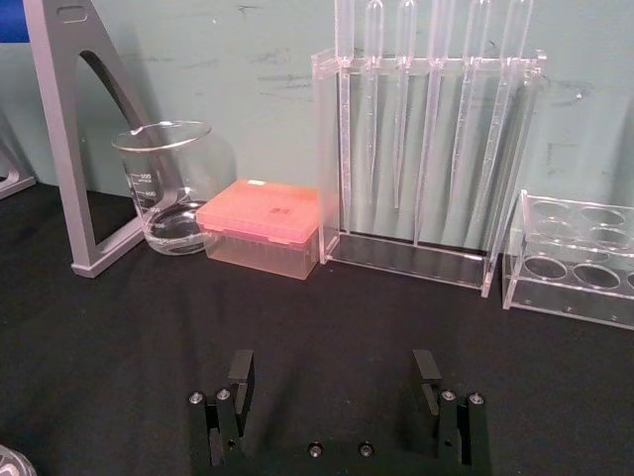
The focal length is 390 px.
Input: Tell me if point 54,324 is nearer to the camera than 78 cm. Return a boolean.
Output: true
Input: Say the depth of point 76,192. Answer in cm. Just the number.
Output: 35.0
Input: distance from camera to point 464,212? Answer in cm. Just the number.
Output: 36.8
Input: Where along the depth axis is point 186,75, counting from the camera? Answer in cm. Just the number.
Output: 40.7
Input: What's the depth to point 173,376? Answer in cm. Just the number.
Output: 27.6
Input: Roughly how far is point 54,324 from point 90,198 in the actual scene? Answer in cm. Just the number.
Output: 26.3
